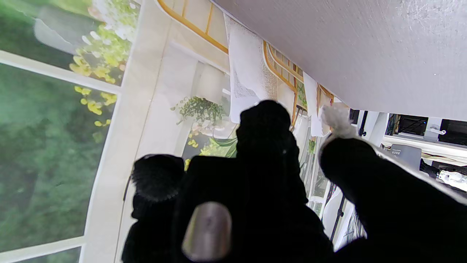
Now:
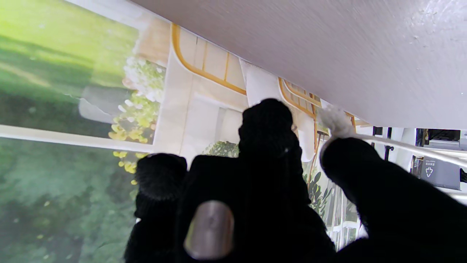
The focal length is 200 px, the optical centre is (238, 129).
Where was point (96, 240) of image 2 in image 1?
[53, 178]
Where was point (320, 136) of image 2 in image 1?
[299, 110]
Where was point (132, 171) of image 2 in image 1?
[97, 112]
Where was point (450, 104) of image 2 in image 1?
[422, 86]
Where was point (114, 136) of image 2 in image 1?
[76, 69]
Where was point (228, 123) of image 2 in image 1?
[206, 79]
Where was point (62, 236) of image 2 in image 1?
[12, 167]
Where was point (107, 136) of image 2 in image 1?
[68, 67]
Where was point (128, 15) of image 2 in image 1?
out of view
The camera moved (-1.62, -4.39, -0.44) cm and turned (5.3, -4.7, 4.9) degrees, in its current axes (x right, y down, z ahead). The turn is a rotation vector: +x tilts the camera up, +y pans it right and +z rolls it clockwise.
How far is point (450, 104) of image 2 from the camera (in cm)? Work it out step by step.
Same point in image 1: (422, 86)
Lens distortion: too large to triangulate
Depth ≈ 45.3 cm
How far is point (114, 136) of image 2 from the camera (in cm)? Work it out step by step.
Same point in image 1: (76, 69)
Lens distortion: small
Corrected for the turn = (76, 69) rotated by (-5.3, 4.7, -4.9) degrees = (101, 104)
Parallax in y = 104 - 136 = -32 px
Pixels from centre = 104 - 129 = -25 px
Depth = (focal length × move down - pixels from centre × move ahead) / parallax = (200 × (-4.39) - (-25) × (-0.44)) / (-32) = (-878 - 11) / (-32) = -889 / (-32) = 27.8 cm
